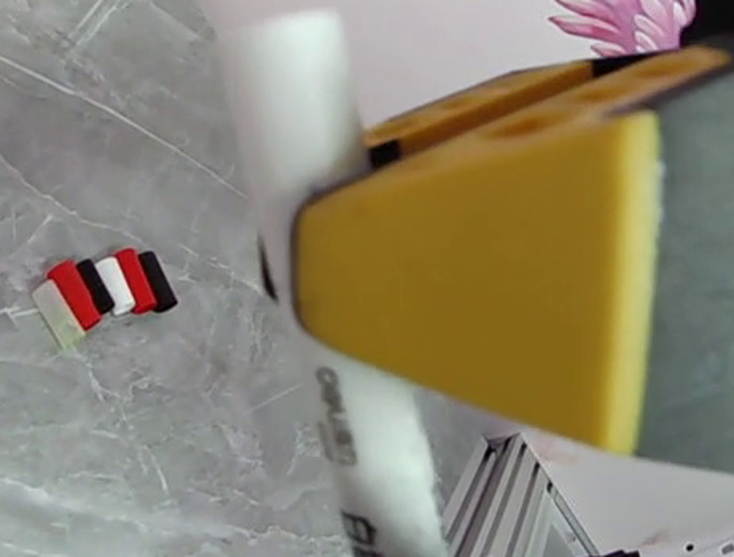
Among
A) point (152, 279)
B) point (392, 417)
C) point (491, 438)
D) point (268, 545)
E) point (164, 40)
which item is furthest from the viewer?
point (491, 438)

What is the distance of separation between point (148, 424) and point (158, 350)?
0.05 metres

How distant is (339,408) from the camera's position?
3.15 inches

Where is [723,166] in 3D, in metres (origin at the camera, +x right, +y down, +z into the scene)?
(0.037, -0.012, 0.062)

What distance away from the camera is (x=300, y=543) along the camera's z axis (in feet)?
1.29

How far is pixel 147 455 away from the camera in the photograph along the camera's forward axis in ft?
1.12

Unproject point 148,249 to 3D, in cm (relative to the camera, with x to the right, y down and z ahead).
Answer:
(-14.6, -1.9, 42.8)

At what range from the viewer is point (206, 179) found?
0.52 metres

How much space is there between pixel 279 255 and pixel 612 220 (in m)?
0.04

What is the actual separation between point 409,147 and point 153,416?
312mm

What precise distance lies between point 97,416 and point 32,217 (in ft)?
0.41

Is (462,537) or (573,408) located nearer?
(573,408)

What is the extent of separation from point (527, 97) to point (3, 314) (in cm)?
30.6

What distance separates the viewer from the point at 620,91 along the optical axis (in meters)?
0.07

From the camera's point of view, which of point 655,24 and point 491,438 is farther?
point 491,438

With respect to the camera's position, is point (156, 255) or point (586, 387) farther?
point (156, 255)

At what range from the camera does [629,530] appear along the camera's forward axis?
2.383 ft

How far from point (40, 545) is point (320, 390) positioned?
0.843 ft

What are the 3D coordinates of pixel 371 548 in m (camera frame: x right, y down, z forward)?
(0.000, 0.037, 0.086)

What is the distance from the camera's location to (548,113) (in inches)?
2.84

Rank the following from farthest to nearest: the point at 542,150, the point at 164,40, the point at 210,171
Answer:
the point at 164,40 → the point at 210,171 → the point at 542,150

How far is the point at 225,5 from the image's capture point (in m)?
0.71

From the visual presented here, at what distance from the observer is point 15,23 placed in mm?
415
